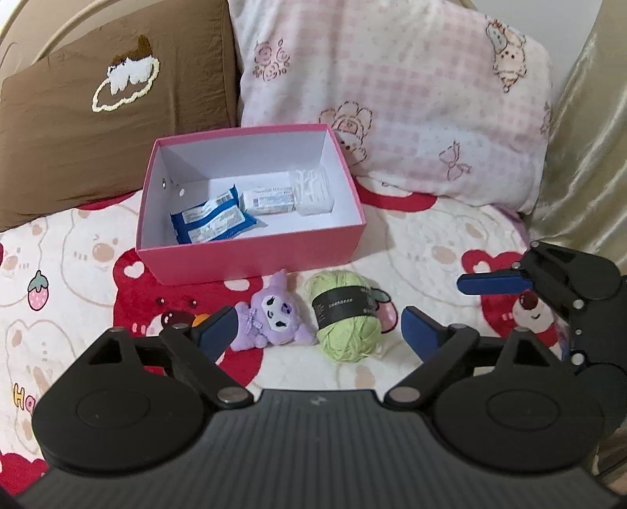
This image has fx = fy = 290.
> Please report the distance between the lens and the pink checked pillow at (392, 98). Use inches. No need to be exact. Digits only.
17
> How far is it from the purple plush toy at (274, 315) over to the blue packet at (212, 223) in inches? No need to be exact. Digits only.
7
> I wonder if the pink box at (251, 257) is further away from the camera than the blue packet at (212, 223). (Y/N)
N
> Can you estimate how far the brown pillow at (98, 102) is from the green yarn ball at (347, 317) in inches? No need to be exact. Digits only.
21
> How much distance separates the camera from the brown pillow at (98, 102) in inches? No need to be exact. Digits only.
14
